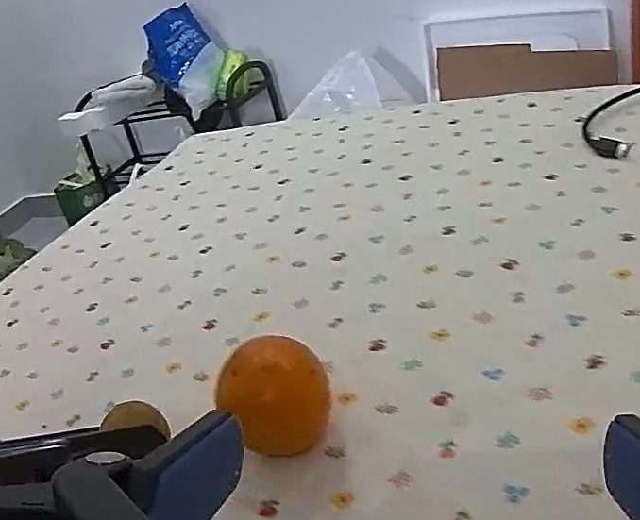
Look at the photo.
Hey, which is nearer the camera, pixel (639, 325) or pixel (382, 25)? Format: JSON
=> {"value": "pixel (639, 325)"}
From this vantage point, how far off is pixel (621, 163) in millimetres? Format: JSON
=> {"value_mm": 359}
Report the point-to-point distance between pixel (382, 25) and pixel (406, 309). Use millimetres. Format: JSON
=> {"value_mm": 1560}
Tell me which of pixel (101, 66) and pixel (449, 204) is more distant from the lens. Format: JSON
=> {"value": "pixel (101, 66)"}
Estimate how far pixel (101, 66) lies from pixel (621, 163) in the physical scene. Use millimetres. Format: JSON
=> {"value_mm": 2107}
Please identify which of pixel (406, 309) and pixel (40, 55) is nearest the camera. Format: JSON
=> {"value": "pixel (406, 309)"}
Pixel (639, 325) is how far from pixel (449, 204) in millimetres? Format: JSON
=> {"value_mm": 145}
